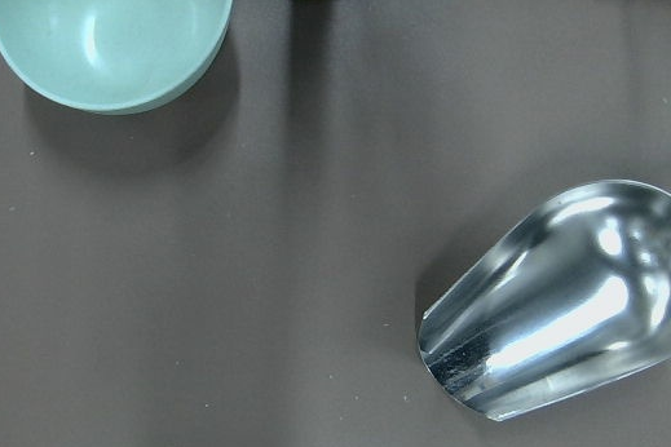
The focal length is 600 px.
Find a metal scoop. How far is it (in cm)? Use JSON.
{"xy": [557, 314], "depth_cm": 31.0}
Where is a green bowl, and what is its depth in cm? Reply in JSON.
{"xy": [109, 34], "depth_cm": 36.5}
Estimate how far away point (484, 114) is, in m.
0.346
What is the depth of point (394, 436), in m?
0.340
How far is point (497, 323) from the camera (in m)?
0.317
